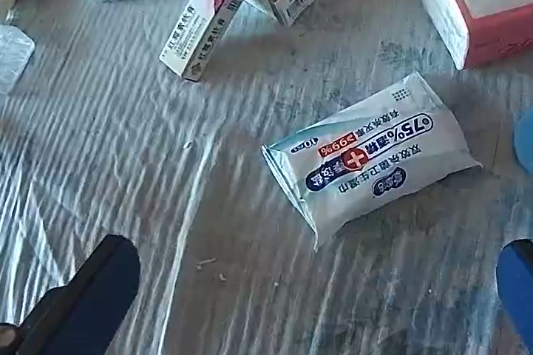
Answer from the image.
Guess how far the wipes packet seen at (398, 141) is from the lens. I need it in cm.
approximately 25.4 cm
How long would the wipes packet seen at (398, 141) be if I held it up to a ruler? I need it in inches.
approximately 4.3 in
